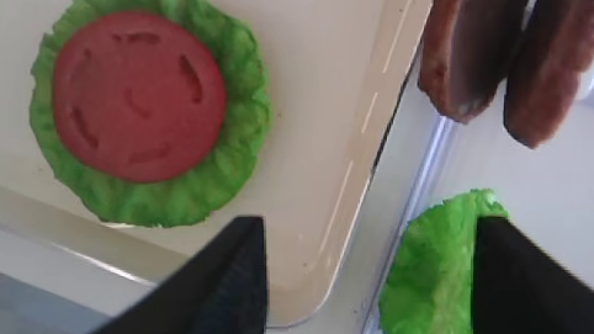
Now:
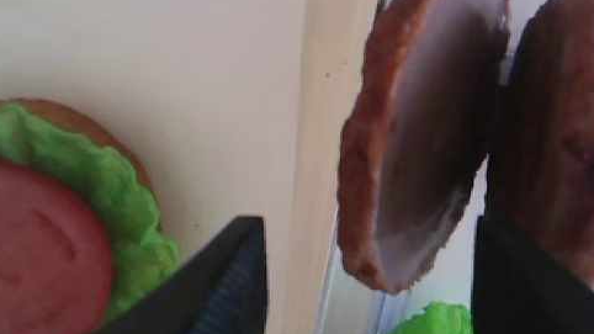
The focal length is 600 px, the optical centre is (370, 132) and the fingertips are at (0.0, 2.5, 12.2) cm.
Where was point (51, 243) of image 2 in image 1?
[186, 87]
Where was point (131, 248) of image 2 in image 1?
[238, 108]
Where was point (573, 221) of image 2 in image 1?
[577, 20]
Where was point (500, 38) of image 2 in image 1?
out of view
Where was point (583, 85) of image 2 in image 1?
out of view
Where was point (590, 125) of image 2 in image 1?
out of view
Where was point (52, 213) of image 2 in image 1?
[194, 62]
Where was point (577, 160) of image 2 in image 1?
out of view
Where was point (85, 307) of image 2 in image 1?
[196, 144]
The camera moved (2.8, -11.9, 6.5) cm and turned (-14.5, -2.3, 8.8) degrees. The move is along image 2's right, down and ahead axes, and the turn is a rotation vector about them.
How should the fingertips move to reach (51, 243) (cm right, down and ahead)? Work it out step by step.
Match in image 1: (186, 87)
Lens distortion: small
Corrected for the turn = (186, 87) rotated by (14.5, 2.3, -8.8) degrees = (187, -41)
Parallax in y = -41 − 243 = -284 px
Pixels from centre = -41 − 132 = -173 px
Depth = (focal length × move down − pixels from centre × move ahead) / parallax = (600 × (-11.9) − (-173) × 6.5) / (-284) = (-7140 − (-1124.5)) / (-284) = -6015.5 / (-284) = 21.2 cm
Right of the camera = (x − centre x) × depth / focal length = (51 − 370) × 21.2 / 600 = -11.3 cm
Down from the camera = (y − centre y) × depth / focal length = (243 − 132) × 21.2 / 600 = 3.9 cm
From the fingertips = (right, down, depth) − fingertips = (-11.3, 3.9, 21.2) − (0.0, 2.5, 12.2) = (-11.3, 1.4, 9.0) cm
If I closed now, would that point be between the fingertips? no
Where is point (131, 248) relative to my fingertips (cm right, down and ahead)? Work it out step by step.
Match in image 1: (238, 108)
Lens distortion: small
Corrected for the turn = (238, 108) rotated by (14.5, 2.3, -8.8) degrees = (244, -28)
Parallax in y = -28 − 248 = -276 px
Pixels from centre = -28 − 132 = -160 px
Depth = (focal length × move down − pixels from centre × move ahead) / parallax = (600 × (-11.9) − (-160) × 6.5) / (-276) = (-7140 − (-1040)) / (-276) = -6100 / (-276) = 22.1 cm
Right of the camera = (x − centre x) × depth / focal length = (131 − 370) × 22.1 / 600 = -8.8 cm
Down from the camera = (y − centre y) × depth / focal length = (248 − 132) × 22.1 / 600 = 4.3 cm
From the fingertips = (right, down, depth) − fingertips = (-8.8, 4.3, 22.1) − (0.0, 2.5, 12.2) = (-8.8, 1.8, 9.9) cm
If I closed now, would that point be between the fingertips? no
